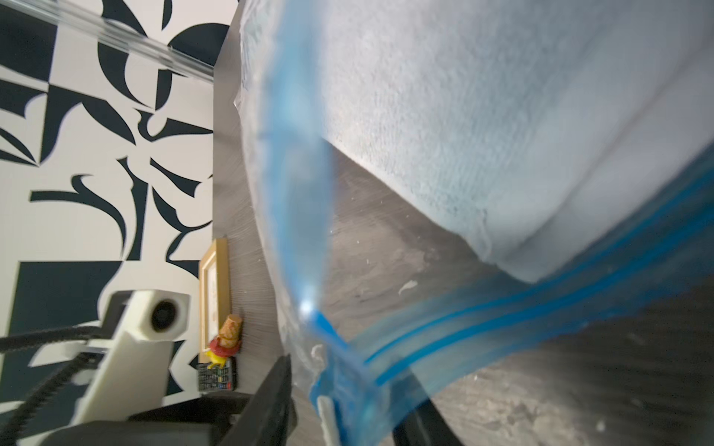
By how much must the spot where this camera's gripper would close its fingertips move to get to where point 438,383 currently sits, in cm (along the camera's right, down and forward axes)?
(4.8, 3.2, 4.6)

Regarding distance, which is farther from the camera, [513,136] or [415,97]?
[415,97]

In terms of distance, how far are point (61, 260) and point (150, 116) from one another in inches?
13.30

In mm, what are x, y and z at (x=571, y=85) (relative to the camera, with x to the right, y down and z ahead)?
(89, -51, 97)

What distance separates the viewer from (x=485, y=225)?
121mm

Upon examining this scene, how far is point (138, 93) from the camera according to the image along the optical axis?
0.590m

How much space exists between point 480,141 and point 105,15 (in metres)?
0.813

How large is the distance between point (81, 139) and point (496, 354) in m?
0.758

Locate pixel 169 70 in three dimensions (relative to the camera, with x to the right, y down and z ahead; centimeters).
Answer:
(-44.7, -37.1, 64.2)

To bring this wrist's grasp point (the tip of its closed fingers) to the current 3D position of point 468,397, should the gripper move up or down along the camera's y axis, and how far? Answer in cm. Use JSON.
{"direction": "down", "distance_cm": 3.1}

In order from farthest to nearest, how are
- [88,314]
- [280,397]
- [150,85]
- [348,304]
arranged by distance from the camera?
1. [150,85]
2. [88,314]
3. [348,304]
4. [280,397]

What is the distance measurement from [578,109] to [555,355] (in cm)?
9.2

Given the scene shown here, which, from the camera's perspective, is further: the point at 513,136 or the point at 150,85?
the point at 150,85

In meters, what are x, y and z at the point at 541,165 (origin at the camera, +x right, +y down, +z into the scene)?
(0.082, -0.023, 0.103)

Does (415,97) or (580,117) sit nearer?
(580,117)

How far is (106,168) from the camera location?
1.735 feet

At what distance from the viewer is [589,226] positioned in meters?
0.094

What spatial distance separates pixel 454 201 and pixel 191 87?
30.86 inches

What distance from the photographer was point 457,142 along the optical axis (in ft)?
0.421

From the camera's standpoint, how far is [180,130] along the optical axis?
635 millimetres

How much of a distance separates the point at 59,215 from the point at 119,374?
525 millimetres

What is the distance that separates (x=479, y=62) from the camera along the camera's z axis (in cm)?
12.0

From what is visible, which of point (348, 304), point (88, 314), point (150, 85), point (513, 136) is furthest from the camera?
point (150, 85)

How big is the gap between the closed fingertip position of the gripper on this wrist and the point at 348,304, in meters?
0.105

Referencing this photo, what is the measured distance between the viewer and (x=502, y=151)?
113mm

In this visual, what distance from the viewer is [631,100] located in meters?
0.086

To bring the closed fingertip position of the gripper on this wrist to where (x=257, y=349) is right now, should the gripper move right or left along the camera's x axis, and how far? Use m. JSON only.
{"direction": "left", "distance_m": 0.121}
